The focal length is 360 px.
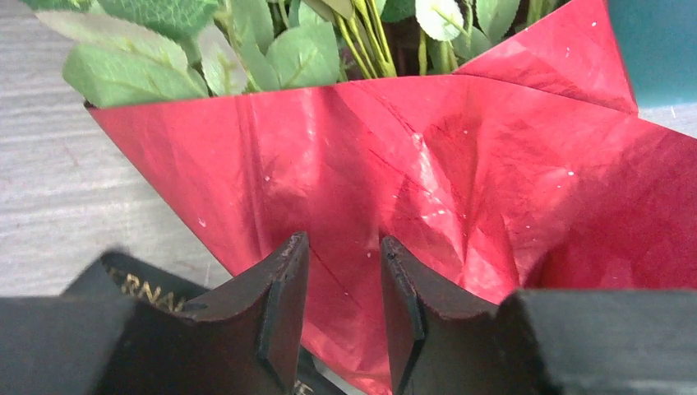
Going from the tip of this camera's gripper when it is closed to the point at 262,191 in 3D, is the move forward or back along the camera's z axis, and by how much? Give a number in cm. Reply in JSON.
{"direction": "back", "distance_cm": 2.1}

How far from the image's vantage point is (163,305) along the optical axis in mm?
188

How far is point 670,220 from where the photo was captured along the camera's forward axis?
0.160 m

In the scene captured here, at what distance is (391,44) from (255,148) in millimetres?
90

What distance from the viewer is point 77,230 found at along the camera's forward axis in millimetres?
172

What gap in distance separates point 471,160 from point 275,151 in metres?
0.085

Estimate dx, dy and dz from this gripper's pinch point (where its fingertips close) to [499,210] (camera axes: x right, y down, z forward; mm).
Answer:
(76, -13, 23)

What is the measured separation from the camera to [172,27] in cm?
12.3

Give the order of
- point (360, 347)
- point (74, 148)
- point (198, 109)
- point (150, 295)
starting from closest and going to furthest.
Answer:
point (198, 109) → point (360, 347) → point (74, 148) → point (150, 295)

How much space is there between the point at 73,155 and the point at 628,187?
26.6 cm

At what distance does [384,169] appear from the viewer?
0.131 meters

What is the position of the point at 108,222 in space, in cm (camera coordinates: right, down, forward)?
(-11.9, 1.1, 17.6)

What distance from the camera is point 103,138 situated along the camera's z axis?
0.169 metres

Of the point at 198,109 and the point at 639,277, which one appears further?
the point at 639,277

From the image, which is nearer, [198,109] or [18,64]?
[198,109]

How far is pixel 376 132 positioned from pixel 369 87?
0.020 meters

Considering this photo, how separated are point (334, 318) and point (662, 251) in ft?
0.504

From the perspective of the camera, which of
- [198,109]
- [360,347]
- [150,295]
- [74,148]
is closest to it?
[198,109]

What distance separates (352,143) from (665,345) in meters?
0.107

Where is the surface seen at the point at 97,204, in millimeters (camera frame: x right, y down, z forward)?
(-123, 2, 173)

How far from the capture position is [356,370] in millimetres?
147

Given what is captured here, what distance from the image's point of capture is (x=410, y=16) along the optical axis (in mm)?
167

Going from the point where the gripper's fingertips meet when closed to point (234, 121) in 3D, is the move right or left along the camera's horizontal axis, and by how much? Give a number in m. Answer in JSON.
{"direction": "left", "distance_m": 0.038}

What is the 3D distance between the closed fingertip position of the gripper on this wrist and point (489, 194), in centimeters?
7.4

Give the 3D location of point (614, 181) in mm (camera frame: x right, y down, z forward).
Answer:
(130, -9, 172)

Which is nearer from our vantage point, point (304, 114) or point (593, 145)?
point (304, 114)

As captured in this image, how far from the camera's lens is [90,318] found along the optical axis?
3.2 cm
